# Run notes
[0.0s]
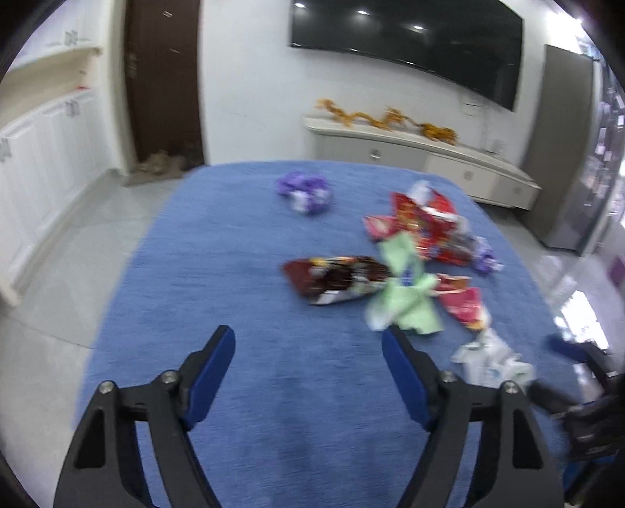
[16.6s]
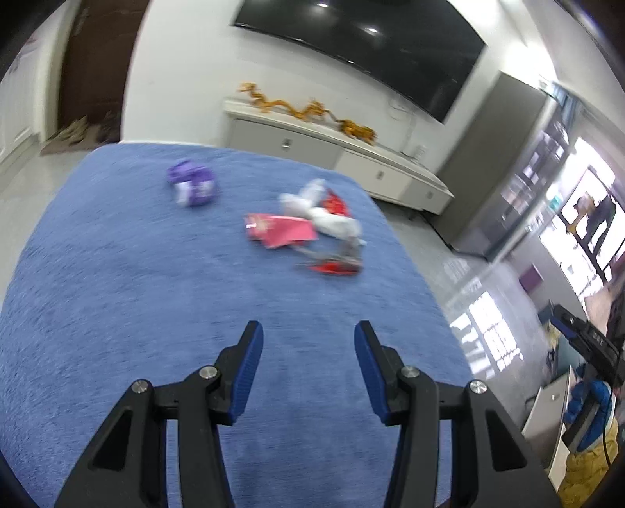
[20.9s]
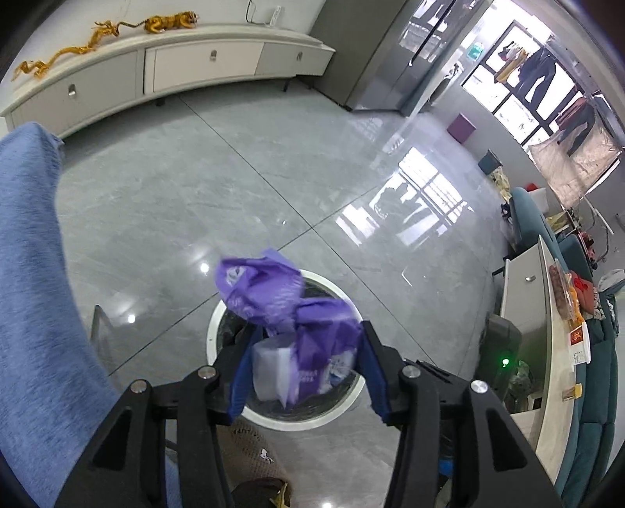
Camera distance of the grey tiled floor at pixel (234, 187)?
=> 76.4 centimeters.
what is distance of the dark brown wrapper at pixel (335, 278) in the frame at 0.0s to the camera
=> 21.7 centimeters.
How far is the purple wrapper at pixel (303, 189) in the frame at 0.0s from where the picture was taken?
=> 31.9 centimeters.
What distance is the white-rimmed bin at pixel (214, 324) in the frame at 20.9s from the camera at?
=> 30.5 centimeters.
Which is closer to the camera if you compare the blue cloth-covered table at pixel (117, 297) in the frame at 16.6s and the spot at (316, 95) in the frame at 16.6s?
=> The blue cloth-covered table at pixel (117, 297) in the frame at 16.6s.
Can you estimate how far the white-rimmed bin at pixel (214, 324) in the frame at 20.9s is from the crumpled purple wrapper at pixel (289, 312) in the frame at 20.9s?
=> 24.5 centimeters.
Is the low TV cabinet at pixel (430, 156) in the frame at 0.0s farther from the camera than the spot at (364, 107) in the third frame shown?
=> No.
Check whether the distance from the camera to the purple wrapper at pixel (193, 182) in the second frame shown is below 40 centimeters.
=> Yes.
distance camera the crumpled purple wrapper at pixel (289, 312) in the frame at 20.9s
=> 10.2 centimeters.
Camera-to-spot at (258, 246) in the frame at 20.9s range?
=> 69.7 centimeters.
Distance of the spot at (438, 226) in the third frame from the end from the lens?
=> 24.0 centimeters.
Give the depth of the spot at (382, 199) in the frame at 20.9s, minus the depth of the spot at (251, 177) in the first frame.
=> 63.7 centimeters.
